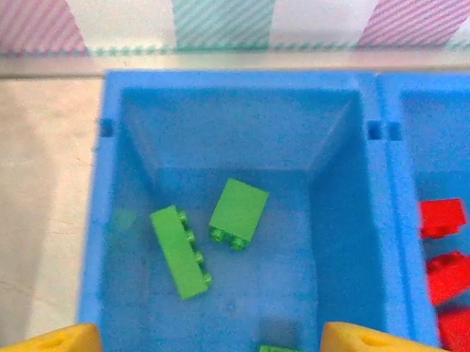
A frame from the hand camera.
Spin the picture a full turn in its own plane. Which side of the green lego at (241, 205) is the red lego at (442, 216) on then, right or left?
right

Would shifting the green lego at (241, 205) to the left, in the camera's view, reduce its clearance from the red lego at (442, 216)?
no

